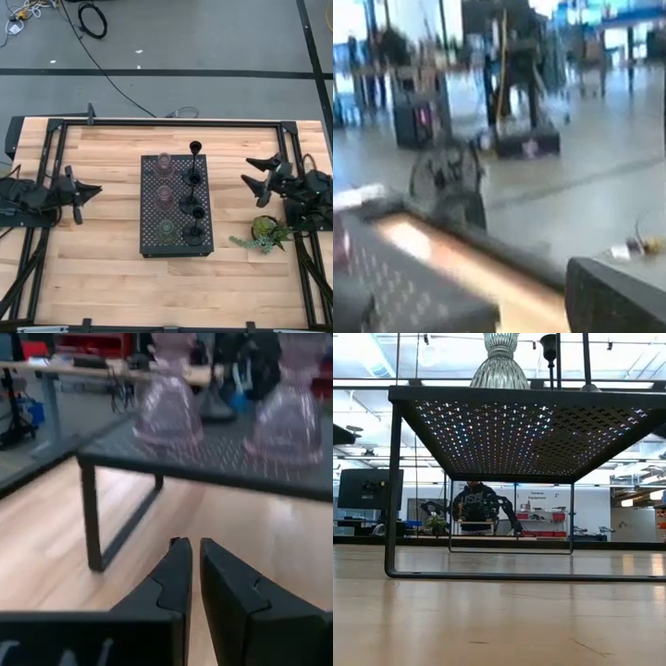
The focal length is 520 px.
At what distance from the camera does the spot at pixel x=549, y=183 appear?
12.7 feet
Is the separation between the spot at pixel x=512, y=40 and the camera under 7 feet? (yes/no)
no
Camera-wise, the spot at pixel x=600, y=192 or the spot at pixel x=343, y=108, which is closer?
the spot at pixel x=600, y=192
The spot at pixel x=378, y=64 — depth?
16.9 feet
